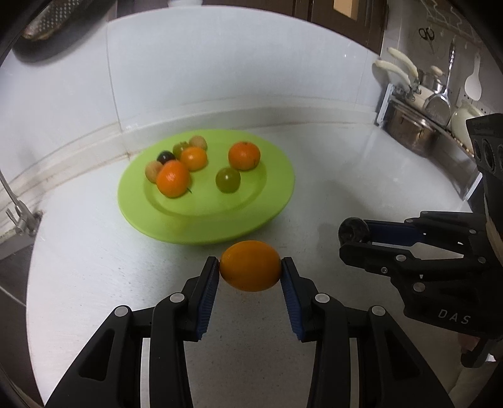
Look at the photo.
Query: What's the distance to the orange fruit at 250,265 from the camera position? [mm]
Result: 105 mm
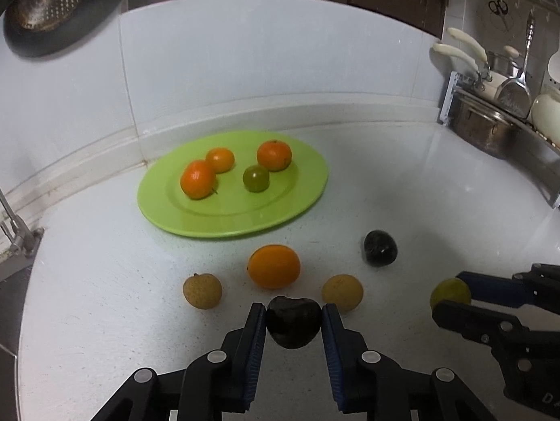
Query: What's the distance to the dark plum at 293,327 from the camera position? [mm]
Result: 111 mm
